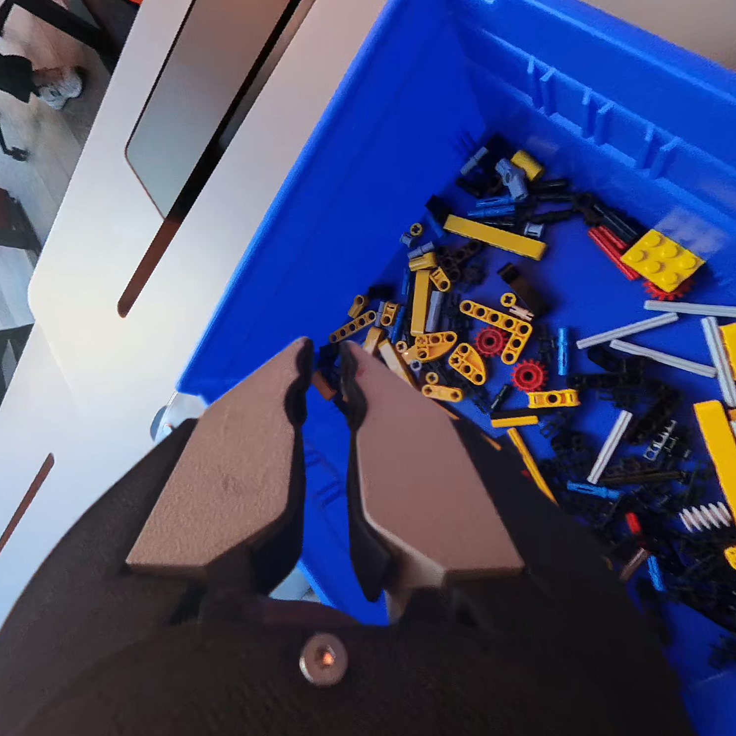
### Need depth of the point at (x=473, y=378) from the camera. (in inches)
9.3 in.

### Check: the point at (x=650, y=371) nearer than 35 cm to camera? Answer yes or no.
Yes.

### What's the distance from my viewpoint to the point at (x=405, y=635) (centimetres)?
5.2 cm.

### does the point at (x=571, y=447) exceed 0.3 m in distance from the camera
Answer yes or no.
No.

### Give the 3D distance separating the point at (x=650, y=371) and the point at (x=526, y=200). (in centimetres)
10.4 cm.

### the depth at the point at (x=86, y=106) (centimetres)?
161.2 cm.

